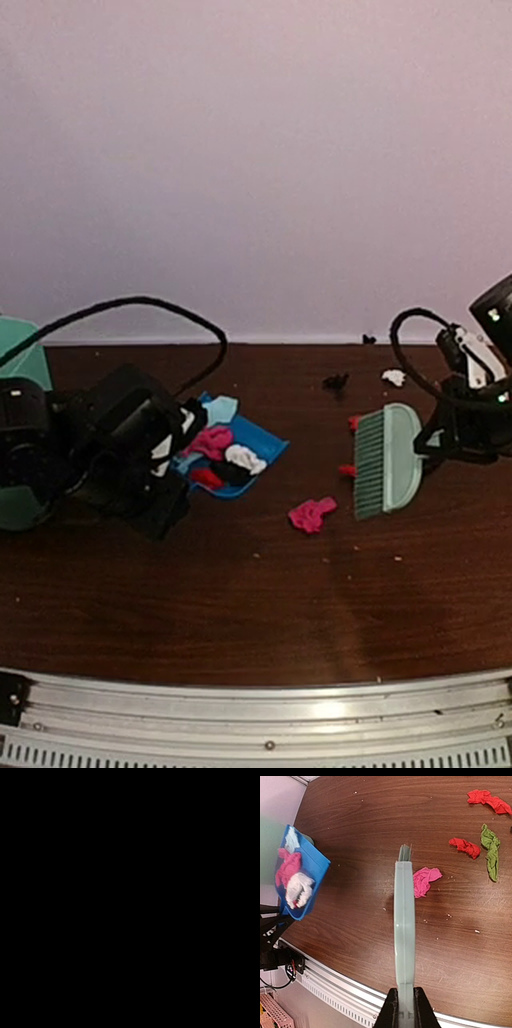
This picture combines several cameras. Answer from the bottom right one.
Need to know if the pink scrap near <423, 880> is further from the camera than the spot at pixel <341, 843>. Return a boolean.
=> False
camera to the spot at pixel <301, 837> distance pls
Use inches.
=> The depth is 9.1 in.
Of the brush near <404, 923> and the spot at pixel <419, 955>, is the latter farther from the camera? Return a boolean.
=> True
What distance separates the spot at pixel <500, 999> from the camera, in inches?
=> About 9.8 in from the camera.
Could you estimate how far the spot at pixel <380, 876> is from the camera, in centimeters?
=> Maybe 40.3 cm.
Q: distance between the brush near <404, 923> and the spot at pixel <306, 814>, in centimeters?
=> It's about 72.5 cm.
